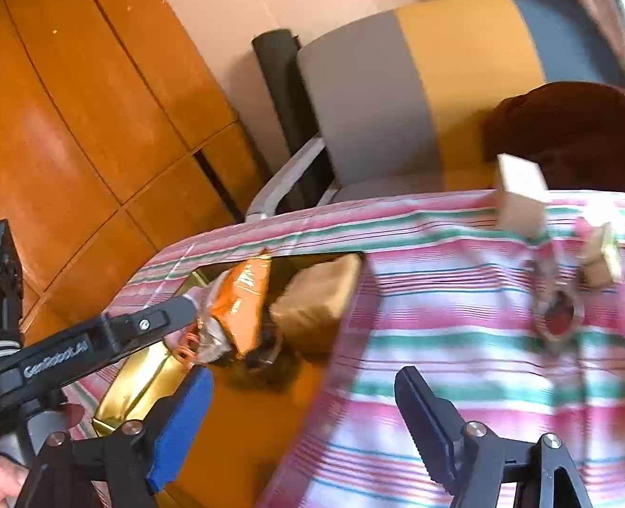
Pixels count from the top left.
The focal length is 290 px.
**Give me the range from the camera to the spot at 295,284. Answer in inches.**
10.6

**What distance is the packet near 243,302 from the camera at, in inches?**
10.3

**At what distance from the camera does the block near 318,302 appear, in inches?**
8.6

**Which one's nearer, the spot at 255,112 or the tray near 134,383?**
tray near 134,383

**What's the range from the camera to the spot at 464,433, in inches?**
2.5

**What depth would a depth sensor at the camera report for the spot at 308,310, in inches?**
8.7

